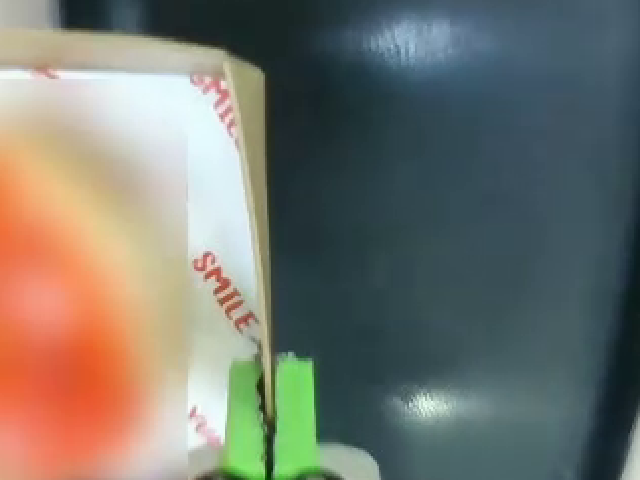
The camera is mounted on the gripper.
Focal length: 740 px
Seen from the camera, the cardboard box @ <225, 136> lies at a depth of 0.14m.
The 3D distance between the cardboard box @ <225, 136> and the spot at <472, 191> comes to 0.22m.
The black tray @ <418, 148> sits 0.33m from the camera.
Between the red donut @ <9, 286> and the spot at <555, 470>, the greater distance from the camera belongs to the spot at <555, 470>.
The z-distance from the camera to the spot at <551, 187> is 0.34m.
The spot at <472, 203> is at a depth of 0.34m.
